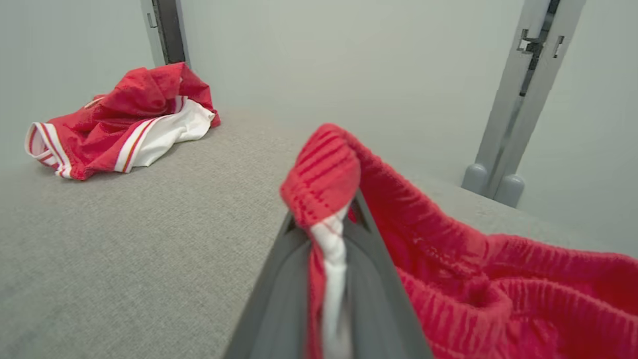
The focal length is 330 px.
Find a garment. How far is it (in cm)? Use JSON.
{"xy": [155, 113], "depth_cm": 42.3}
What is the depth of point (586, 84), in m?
0.501
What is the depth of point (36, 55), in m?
0.674
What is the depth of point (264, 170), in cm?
37.5
